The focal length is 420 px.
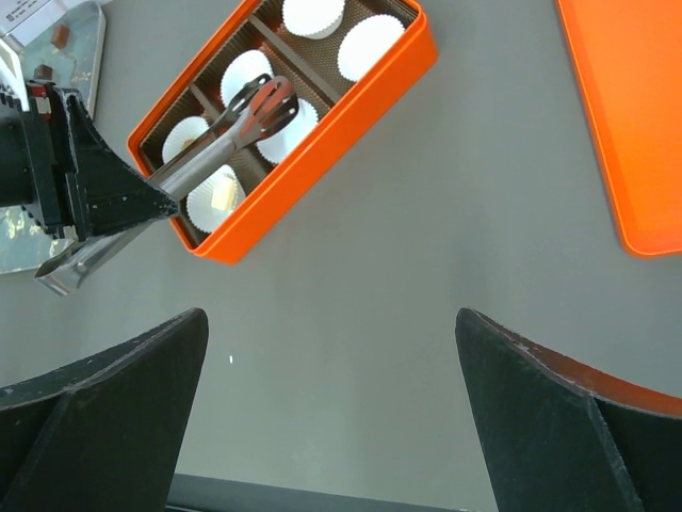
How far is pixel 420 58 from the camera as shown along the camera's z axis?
39.4cm

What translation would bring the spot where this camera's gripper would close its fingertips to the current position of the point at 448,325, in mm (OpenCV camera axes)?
(96, 37, 209)

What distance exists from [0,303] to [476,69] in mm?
745

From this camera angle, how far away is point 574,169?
341 mm

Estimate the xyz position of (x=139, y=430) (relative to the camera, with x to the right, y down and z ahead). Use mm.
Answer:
(-48, 40, 97)

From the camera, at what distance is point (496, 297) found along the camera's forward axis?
1.137 ft

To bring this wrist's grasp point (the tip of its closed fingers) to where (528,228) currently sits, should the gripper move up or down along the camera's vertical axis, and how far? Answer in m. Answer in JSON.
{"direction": "up", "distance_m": 0.046}

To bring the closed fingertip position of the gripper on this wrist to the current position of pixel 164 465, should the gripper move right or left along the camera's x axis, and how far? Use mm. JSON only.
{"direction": "left", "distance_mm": 44}

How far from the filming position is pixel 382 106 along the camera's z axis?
0.413 metres

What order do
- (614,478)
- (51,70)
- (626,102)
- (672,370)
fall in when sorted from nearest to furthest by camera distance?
1. (614,478)
2. (672,370)
3. (626,102)
4. (51,70)

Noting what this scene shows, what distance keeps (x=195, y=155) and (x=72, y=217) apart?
123 millimetres

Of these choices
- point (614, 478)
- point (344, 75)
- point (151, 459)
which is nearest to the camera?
point (614, 478)

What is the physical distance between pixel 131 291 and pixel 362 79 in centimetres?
38.2

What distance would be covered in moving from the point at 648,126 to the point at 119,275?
0.585 m

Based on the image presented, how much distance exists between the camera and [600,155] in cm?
33.1

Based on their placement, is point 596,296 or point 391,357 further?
point 391,357

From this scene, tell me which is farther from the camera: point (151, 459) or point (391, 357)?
point (391, 357)

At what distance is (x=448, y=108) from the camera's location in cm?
39.8

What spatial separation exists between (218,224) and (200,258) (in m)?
0.069

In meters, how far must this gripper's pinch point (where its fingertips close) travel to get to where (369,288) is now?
0.248

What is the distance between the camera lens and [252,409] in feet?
1.386

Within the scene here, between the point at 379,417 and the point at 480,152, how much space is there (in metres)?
0.254

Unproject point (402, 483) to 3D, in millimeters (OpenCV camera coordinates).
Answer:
(52, 188, 349)

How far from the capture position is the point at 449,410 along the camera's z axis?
1.130ft

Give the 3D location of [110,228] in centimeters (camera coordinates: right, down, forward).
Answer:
(-16.9, -2.3, 30.4)

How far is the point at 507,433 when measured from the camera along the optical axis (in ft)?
0.342

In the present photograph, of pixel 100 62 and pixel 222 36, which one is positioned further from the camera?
pixel 100 62
